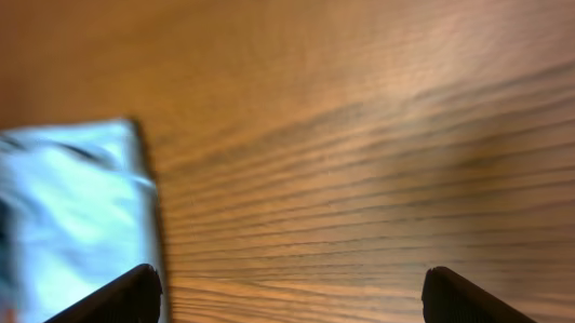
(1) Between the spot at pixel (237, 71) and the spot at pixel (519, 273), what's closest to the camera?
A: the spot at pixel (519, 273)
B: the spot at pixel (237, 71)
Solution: A
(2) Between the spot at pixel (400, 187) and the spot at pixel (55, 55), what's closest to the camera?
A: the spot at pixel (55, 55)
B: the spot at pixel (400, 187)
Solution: B
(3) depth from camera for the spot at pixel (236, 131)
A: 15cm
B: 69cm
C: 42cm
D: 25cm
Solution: D
